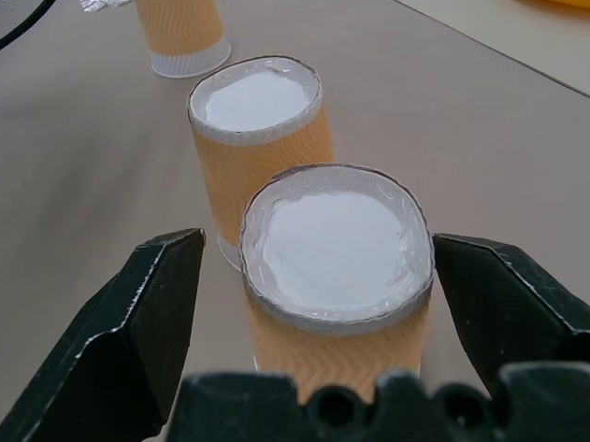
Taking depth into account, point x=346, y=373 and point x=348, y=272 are 24 mm apart.
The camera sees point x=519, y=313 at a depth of 68 mm.
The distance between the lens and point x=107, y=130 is 280 mm.
